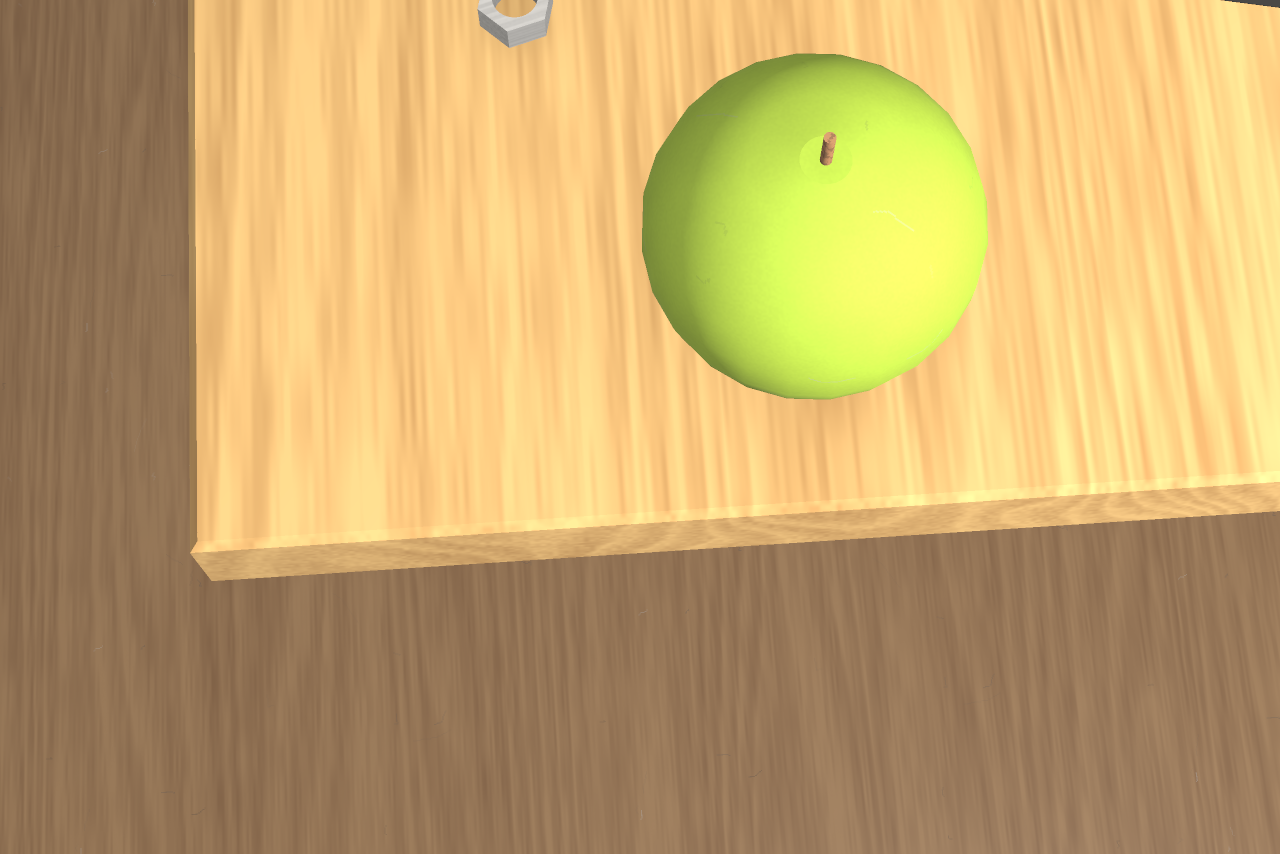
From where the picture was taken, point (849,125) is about 17.3 inches away.
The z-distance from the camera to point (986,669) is 50.2 inches.
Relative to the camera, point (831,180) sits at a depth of 17.1 inches.
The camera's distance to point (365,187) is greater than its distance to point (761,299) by 2.7 inches.
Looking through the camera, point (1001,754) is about 49.6 inches away.
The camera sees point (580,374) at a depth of 19.5 inches.
